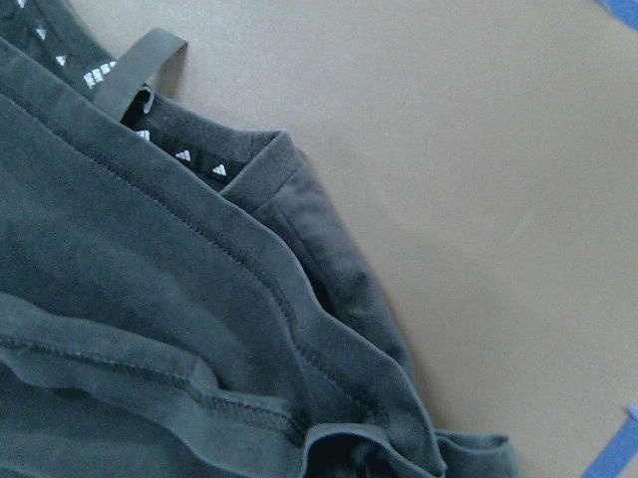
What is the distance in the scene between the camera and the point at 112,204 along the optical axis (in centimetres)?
19.7

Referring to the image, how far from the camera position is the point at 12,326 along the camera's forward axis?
175 mm

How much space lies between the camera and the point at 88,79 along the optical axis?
0.678ft

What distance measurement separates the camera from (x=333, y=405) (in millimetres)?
176

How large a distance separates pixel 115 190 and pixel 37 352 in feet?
0.230

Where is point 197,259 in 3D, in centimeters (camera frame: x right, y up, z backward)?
(-5.0, -0.9, -19.0)

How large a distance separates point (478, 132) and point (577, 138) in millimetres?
38

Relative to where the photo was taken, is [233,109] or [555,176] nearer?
[555,176]

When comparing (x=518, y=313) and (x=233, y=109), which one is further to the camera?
(x=233, y=109)

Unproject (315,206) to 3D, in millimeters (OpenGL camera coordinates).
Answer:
(-2, 13, -188)

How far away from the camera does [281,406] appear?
0.176 meters

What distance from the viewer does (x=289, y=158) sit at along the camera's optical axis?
0.187 m

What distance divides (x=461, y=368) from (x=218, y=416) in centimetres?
9.6

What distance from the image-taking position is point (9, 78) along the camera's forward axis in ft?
0.679

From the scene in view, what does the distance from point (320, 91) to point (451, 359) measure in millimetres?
125

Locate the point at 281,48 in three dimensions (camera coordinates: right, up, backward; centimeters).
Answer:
(-1.7, 8.4, -20.4)

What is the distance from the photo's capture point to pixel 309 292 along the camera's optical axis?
0.179m

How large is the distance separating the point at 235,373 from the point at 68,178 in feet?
0.368

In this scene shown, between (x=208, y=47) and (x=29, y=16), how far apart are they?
90 mm

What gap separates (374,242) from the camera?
0.193m

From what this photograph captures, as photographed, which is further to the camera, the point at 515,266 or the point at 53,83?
the point at 53,83
